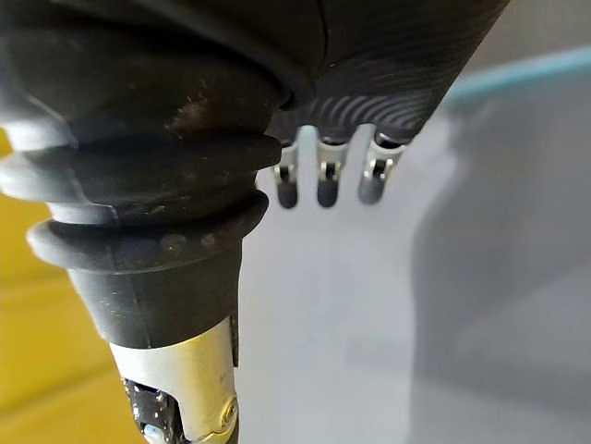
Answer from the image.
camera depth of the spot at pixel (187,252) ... 6.3 centimeters
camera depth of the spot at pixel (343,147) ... 14.1 centimeters
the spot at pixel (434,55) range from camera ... 6.5 centimeters
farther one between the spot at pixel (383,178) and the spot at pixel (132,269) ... the spot at pixel (383,178)
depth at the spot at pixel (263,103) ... 6.3 centimeters
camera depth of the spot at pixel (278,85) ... 6.3 centimeters
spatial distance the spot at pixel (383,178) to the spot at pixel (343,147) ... 3.5 centimeters
